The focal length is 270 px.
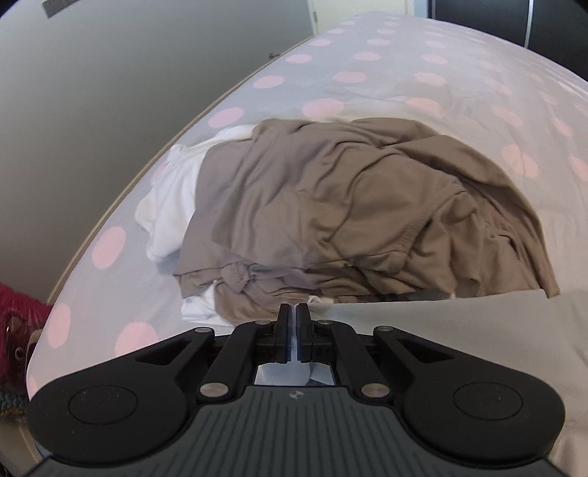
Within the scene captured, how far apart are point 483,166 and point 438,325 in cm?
15.3

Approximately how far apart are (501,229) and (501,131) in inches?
11.23

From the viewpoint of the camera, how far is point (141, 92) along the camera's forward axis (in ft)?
3.330

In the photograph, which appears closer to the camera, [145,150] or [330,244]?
[330,244]

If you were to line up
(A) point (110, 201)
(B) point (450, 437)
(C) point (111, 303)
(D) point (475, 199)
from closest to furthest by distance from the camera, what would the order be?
(B) point (450, 437) < (D) point (475, 199) < (C) point (111, 303) < (A) point (110, 201)

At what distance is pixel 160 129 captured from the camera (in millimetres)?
1217

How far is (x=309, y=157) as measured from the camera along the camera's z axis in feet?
0.666

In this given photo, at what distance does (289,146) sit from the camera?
0.672 feet

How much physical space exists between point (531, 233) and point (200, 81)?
1615 mm

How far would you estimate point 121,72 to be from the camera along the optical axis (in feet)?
2.847

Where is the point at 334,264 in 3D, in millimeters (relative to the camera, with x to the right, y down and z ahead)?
(28, 14, 202)

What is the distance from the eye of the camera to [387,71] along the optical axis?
19.14 inches

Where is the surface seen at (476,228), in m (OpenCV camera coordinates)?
(0.128, -0.012, 0.165)

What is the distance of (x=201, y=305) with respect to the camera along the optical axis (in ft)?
0.813

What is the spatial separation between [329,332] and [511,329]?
14.5 centimetres

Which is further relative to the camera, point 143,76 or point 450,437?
point 143,76

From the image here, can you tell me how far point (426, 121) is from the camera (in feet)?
1.201

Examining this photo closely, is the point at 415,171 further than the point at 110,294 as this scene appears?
No

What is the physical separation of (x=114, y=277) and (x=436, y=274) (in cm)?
36.3

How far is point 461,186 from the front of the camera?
0.171 meters

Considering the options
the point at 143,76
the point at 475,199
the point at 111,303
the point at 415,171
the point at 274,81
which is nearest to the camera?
the point at 415,171

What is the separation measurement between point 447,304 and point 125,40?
4.739ft

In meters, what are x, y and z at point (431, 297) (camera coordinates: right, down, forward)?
(0.096, 0.037, 0.176)
